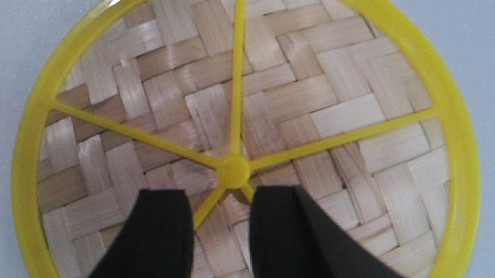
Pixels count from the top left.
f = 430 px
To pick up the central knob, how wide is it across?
Something like 0.014 meters.
